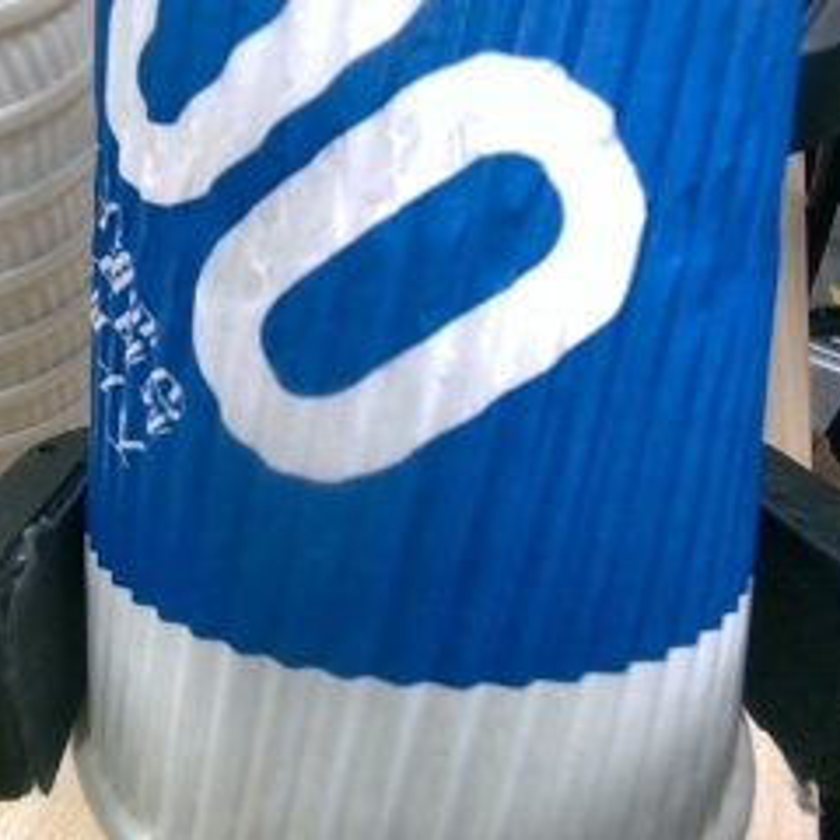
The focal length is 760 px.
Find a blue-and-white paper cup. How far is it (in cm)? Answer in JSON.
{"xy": [435, 278], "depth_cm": 4.6}
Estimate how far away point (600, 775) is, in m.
0.052
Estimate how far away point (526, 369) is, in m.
0.047
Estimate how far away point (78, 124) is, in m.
0.128
